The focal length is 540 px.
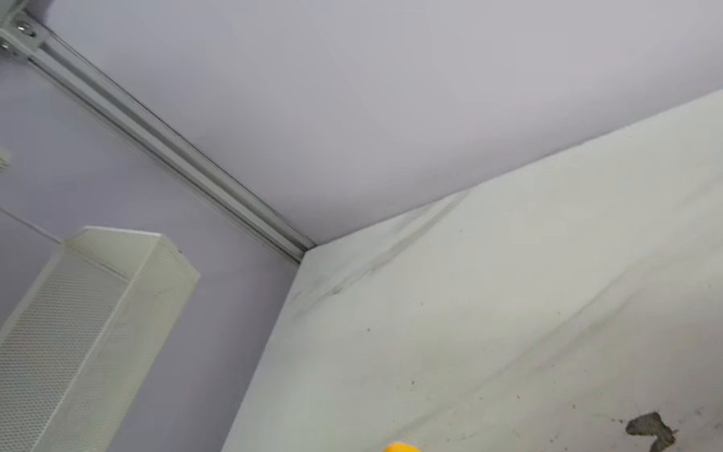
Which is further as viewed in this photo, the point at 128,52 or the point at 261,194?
the point at 261,194

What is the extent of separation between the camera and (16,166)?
679mm

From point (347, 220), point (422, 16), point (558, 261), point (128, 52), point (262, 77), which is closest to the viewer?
point (558, 261)

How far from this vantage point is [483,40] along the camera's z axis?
19.55 inches

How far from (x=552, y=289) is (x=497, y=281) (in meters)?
0.06

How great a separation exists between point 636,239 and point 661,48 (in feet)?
0.52

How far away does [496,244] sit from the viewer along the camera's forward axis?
0.51m

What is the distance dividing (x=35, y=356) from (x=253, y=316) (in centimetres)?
24.3

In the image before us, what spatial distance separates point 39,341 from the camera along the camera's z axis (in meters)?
0.61

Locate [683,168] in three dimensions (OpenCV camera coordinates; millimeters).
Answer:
(248, -45, 385)

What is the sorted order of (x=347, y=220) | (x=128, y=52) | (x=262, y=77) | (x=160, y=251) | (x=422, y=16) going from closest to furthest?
(x=422, y=16) → (x=160, y=251) → (x=262, y=77) → (x=128, y=52) → (x=347, y=220)

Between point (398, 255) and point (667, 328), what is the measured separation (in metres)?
0.35

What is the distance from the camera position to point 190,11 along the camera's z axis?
0.62 m

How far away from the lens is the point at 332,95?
0.62 m

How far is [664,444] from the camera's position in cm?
27.6

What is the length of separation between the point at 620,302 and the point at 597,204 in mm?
101

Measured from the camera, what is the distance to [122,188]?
2.414 feet

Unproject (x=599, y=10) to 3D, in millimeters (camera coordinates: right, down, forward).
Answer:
(193, -162, 430)

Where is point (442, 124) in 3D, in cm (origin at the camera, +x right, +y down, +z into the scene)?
(8.9, -9.7, 58.5)

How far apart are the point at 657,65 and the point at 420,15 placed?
21.0cm

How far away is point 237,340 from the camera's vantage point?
2.506ft

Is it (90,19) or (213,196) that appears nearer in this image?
(90,19)

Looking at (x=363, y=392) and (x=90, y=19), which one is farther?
(x=90, y=19)
